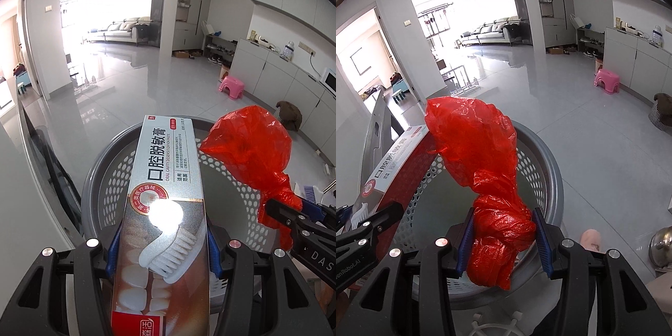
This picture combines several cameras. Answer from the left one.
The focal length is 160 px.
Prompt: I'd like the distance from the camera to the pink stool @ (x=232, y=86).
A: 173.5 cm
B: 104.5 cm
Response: A

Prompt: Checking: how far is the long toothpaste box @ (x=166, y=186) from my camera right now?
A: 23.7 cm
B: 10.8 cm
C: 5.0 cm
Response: B

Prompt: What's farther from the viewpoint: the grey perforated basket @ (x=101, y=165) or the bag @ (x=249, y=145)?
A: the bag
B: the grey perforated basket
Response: B

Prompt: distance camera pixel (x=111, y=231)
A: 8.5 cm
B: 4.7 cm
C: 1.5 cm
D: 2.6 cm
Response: A

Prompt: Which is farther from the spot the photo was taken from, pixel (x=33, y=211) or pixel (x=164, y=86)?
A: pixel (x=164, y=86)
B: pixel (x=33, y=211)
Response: A

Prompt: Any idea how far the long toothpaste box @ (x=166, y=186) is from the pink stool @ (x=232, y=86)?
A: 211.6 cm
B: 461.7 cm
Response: A

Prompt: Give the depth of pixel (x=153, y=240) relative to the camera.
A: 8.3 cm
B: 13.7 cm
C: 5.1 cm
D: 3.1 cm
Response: A

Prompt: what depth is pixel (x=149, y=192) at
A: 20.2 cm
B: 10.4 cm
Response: B

